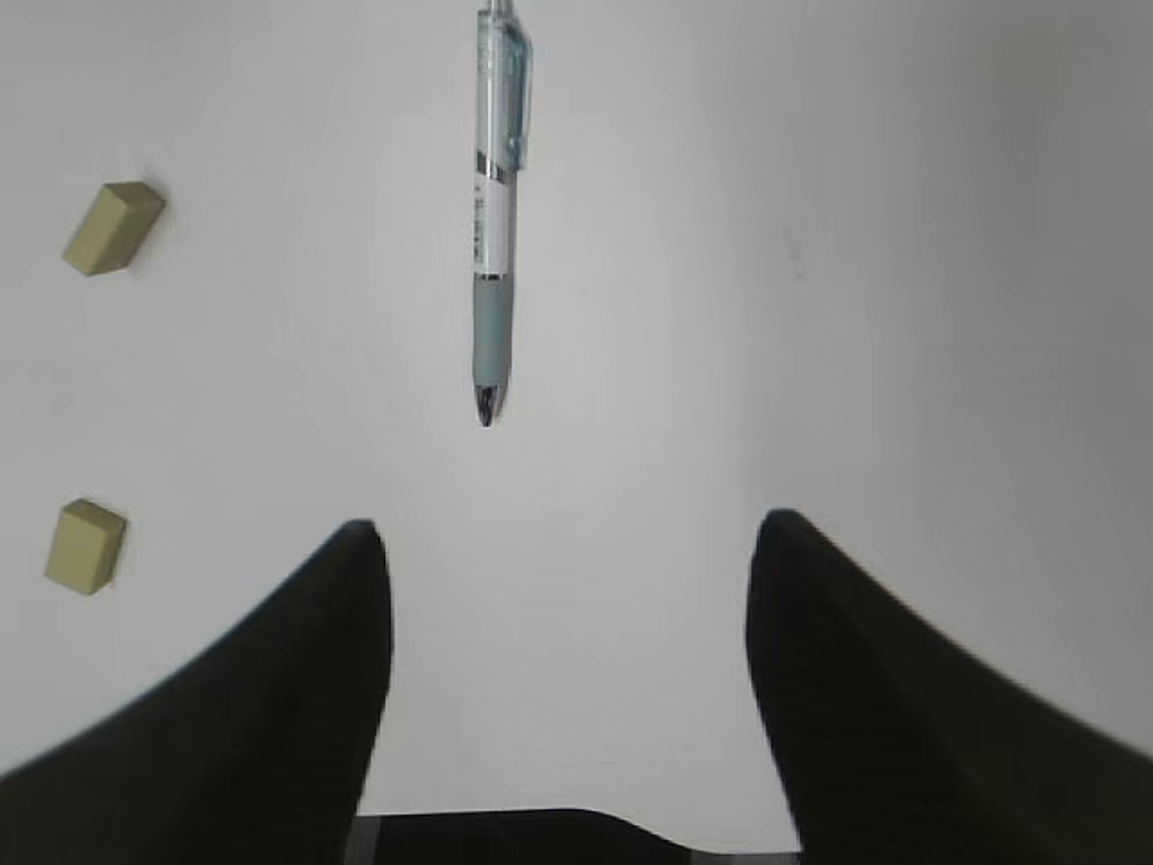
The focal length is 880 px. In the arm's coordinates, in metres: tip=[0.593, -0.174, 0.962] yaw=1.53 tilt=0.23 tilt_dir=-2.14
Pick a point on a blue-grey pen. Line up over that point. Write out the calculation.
Blue-grey pen: at (501, 40)
Where the gripper would land: (672, 308)
Gap right in the picture ≈ -0.055 m
Gap up in the picture ≈ 0.083 m
Picture right, in the arm's axes = (cos(yaw), sin(yaw)) = (cos(1.53), sin(1.53)) = (0.041, 0.999)
Picture up, in the arm's axes = (-sin(yaw), cos(yaw)) = (-0.999, 0.041)
Move = gap right × picture right + gap up × picture up = -0.055 × (0.041, 0.999) + 0.083 × (-0.999, 0.041) = (-0.085, -0.052) m
Goal = tip + move = (0.593, -0.174) + (-0.085, -0.052) = (0.508, -0.226) m
Distance to move = √((-0.085)² + (-0.052)²) = 0.100 m
Lined up already (within 0.02 m)? 0.100 ≥ 0.02, so no
